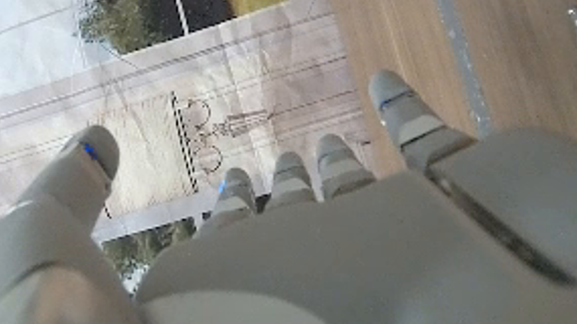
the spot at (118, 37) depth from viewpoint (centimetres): 50.3
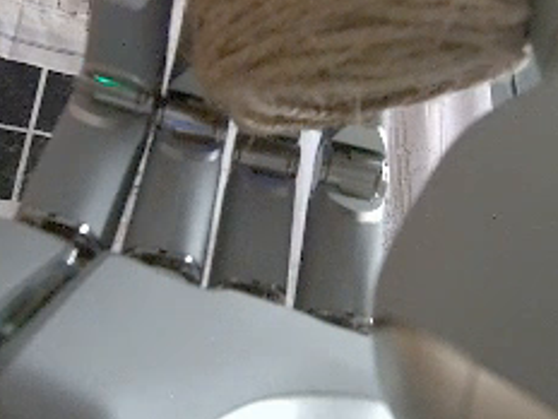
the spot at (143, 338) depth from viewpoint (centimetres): 7.2
